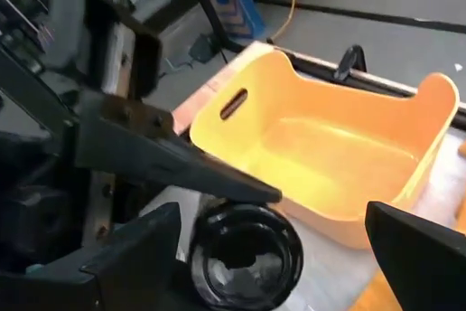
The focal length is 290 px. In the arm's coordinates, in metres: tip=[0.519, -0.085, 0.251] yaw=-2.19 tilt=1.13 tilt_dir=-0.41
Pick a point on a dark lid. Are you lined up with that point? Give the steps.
Dark lid: pixel (243, 258)
Spot straight below the gripper: (276, 213)
Offset right in the image ≈ -0.016 m
Offset up in the image ≈ -0.012 m
Image right, in the arm's axes = (cos(yaw), sin(yaw)) = (cos(-2.19), sin(-2.19)) = (-0.580, -0.814)
Image up, in the arm's axes = (-sin(yaw), cos(yaw)) = (0.814, -0.580)
Move = offset right × image right + offset up × image up = -0.016 × (-0.580, -0.814) + (-0.012) × (0.814, -0.580) = (0.000, 0.020) m
Target = tip + move = (0.519, -0.085) + (0.000, 0.020) = (0.519, -0.065) m
Length of the move = √(0.000² + 0.020²) = 0.02000 m
Lined up (within 0.02 m)? 0.02000 ≥ 0.02, so no
